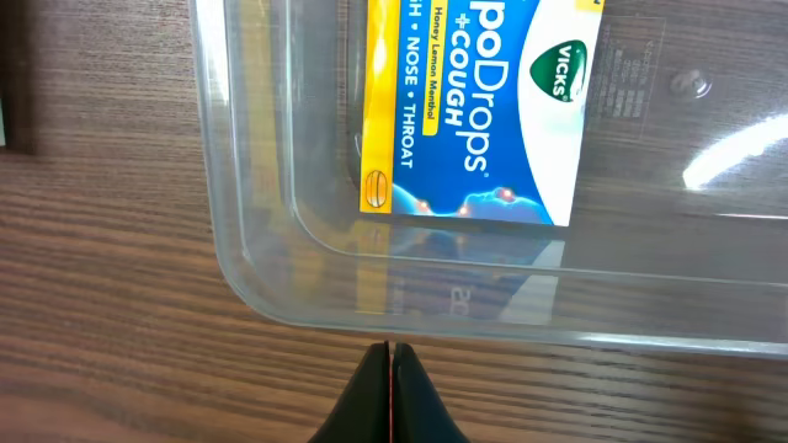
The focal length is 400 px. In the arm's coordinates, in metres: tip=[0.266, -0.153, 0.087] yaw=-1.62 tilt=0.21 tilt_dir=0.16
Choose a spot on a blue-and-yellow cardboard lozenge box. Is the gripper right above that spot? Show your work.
Blue-and-yellow cardboard lozenge box: pixel (480, 63)
Spot straight below the gripper: (403, 243)
Gap right in the image ≈ 0.026 m
Gap up in the image ≈ 0.075 m
Image right, in the arm's axes = (cos(yaw), sin(yaw)) = (cos(-1.62), sin(-1.62)) = (-0.049, -0.999)
Image up, in the arm's axes = (-sin(yaw), cos(yaw)) = (0.999, -0.049)
Move = gap right × image right + gap up × image up = 0.026 × (-0.049, -0.999) + 0.075 × (0.999, -0.049) = (0.074, -0.030) m
Goal = tip + move = (0.266, -0.153) + (0.074, -0.030) = (0.340, -0.183) m
Distance to move = √(0.074² + (-0.030)²) = 0.080 m
Lined up (within 0.02 m)? 0.080 ≥ 0.02, so no
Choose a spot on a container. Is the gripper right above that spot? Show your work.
Container: pixel (660, 276)
Spot straight below the gripper: (403, 243)
Gap right in the image ≈ 0.122 m
Gap up in the image ≈ -0.013 m
Image right, in the arm's axes = (cos(yaw), sin(yaw)) = (cos(-1.62), sin(-1.62)) = (-0.049, -0.999)
Image up, in the arm's axes = (-sin(yaw), cos(yaw)) = (0.999, -0.049)
Move = gap right × image right + gap up × image up = 0.122 × (-0.049, -0.999) + (-0.013) × (0.999, -0.049) = (-0.019, -0.121) m
Goal = tip + move = (0.266, -0.153) + (-0.019, -0.121) = (0.247, -0.274) m
Distance to move = √((-0.019)² + (-0.121)²) = 0.122 m
Lined up (within 0.02 m)? 0.122 ≥ 0.02, so no
